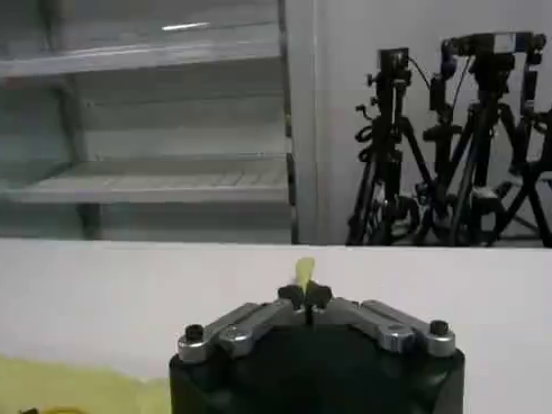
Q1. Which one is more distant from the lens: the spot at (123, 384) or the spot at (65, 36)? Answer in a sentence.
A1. From the camera's viewpoint, the farther of the spot at (123, 384) and the spot at (65, 36) is the spot at (65, 36).

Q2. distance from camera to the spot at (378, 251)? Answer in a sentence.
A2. The camera is separated from the spot at (378, 251) by 49.4cm.

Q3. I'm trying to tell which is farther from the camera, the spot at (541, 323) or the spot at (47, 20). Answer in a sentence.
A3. Comparing the spot at (541, 323) with the spot at (47, 20), the object at greater depth is the spot at (47, 20).

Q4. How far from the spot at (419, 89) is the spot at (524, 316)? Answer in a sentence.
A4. The spot at (524, 316) and the spot at (419, 89) are 116.7cm apart.

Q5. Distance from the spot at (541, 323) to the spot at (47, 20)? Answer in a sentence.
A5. Between the spot at (47, 20) and the spot at (541, 323), the distance is 165.1cm.

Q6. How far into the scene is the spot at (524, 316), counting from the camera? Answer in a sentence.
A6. The spot at (524, 316) is at a depth of 34.6cm.

